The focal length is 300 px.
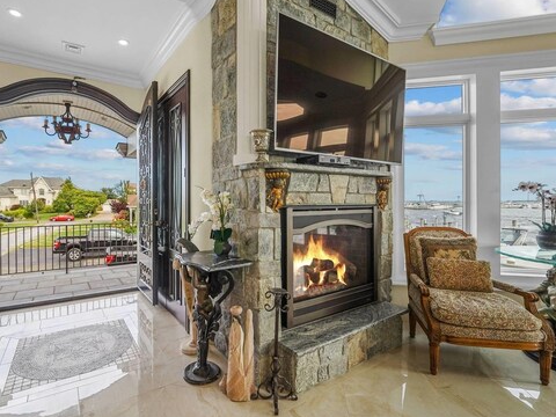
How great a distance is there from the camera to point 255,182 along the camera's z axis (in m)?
2.01

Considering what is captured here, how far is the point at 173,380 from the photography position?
2.05 m

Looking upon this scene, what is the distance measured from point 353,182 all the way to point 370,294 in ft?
3.51

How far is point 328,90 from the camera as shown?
7.48ft

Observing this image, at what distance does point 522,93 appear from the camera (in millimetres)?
3480

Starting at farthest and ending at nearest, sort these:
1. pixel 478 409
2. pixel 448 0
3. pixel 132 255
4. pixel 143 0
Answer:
1. pixel 132 255
2. pixel 448 0
3. pixel 143 0
4. pixel 478 409

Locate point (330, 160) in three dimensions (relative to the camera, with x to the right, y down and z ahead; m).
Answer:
(0.38, -0.37, 2.33)

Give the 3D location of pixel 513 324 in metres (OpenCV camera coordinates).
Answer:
(1.60, 0.80, 2.30)

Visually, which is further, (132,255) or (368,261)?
(132,255)

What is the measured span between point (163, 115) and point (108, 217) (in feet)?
20.7

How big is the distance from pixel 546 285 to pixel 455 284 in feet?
2.69

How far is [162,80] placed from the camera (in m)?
3.51

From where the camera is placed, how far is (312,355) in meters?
2.04

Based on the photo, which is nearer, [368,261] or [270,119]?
[270,119]

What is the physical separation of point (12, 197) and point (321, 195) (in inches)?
359

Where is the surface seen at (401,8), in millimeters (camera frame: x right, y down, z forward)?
(1178, -1959, 3056)

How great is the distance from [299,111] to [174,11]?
1829mm

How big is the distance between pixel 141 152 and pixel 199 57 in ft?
6.11

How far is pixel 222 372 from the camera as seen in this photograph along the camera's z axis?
2160 millimetres

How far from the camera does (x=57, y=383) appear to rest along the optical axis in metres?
1.92

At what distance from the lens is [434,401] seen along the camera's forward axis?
6.75ft

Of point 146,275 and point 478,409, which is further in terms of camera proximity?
point 146,275

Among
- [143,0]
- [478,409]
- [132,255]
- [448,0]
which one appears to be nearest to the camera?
[478,409]
